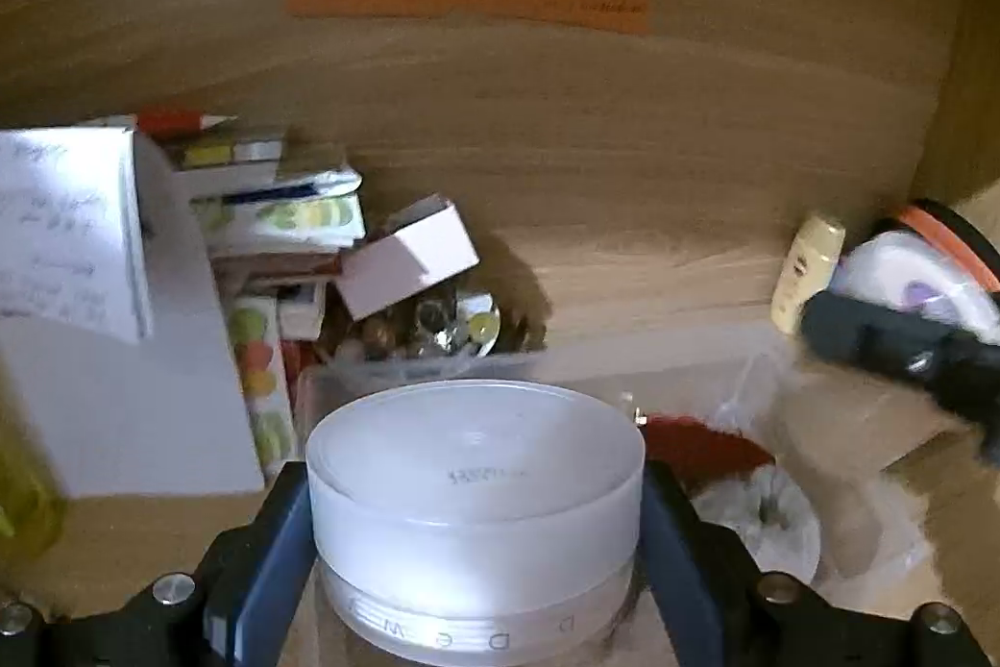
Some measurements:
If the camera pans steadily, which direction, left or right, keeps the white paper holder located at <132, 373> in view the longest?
left

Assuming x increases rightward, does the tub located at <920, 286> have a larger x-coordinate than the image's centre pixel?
yes

